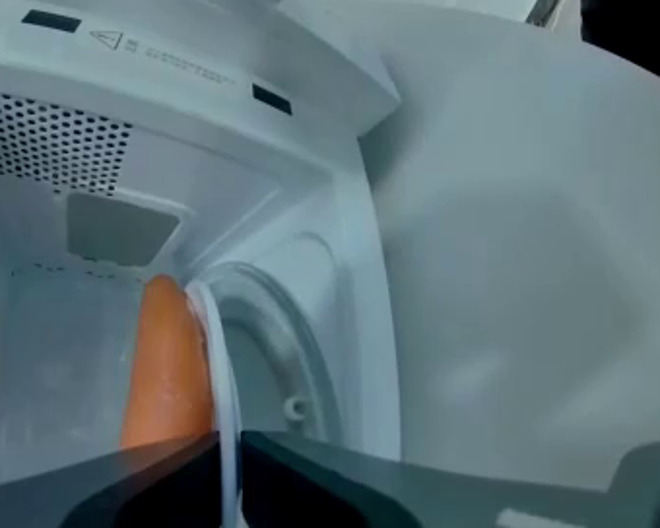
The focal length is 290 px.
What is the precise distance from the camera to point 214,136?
112mm

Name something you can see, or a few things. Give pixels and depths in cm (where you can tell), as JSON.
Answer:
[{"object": "white plate", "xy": [220, 385], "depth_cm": 9.6}, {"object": "carrot", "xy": [167, 363]}]

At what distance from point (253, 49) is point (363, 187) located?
8.6 cm

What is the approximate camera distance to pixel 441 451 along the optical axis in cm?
12.0

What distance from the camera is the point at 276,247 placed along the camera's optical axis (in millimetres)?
154

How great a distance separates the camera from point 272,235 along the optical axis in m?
0.16

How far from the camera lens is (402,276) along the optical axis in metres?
0.15

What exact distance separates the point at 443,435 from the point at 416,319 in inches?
2.13

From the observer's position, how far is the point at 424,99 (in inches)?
6.34

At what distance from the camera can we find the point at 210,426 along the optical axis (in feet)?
0.30

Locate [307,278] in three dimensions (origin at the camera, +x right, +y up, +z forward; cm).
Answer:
(-1.0, -0.7, 13.6)

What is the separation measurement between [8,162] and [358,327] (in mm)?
187

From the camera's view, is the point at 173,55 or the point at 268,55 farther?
the point at 268,55

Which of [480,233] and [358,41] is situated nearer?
[480,233]

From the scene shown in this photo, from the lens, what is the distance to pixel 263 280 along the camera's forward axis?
15.2 centimetres

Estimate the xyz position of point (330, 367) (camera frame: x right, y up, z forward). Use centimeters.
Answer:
(0.2, -4.2, 11.7)

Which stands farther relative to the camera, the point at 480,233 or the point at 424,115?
the point at 424,115

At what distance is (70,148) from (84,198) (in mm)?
42
